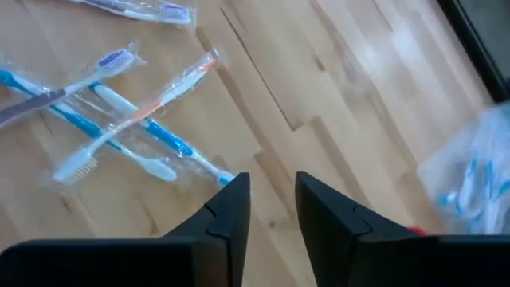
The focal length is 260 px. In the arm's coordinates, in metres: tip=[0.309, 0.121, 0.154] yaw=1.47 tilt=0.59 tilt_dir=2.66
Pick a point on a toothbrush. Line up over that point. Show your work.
Toothbrush: pixel (64, 108)
Spot straight below the gripper: (224, 187)
Offset right in the image ≈ -0.146 m
Offset up in the image ≈ 0.067 m
Image right, in the arm's axes = (cos(yaw), sin(yaw)) = (cos(1.47), sin(1.47)) = (0.101, 0.995)
Image up, in the arm's axes = (-sin(yaw), cos(yaw)) = (-0.995, 0.101)
Move = offset right × image right + offset up × image up = -0.146 × (0.101, 0.995) + 0.067 × (-0.995, 0.101) = (-0.081, -0.139) m
Target = tip + move = (0.309, 0.121) + (-0.081, -0.139) = (0.228, -0.018) m
Length of the move = √((-0.081)² + (-0.139)²) = 0.161 m
Lined up before the move (within 0.02 m)? 0.161 ≥ 0.02, so no
